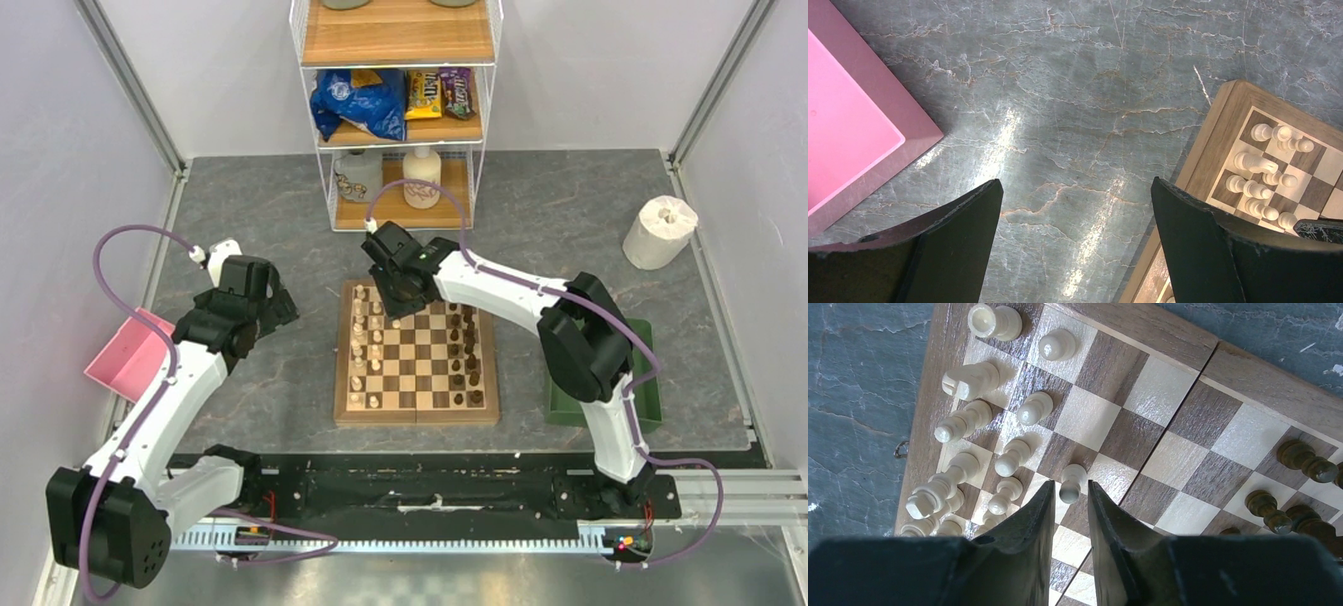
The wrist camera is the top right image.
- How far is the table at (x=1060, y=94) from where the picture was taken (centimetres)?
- Estimated at 25.8 cm.
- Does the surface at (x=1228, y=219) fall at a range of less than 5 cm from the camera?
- nope
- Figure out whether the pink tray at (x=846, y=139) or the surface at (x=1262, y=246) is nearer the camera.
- Going with the surface at (x=1262, y=246).
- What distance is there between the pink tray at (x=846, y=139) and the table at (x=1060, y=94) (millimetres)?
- They're about 194 mm apart.
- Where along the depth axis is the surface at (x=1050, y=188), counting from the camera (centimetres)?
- It's 26.7 cm away.
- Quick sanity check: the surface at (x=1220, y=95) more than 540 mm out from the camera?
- nope
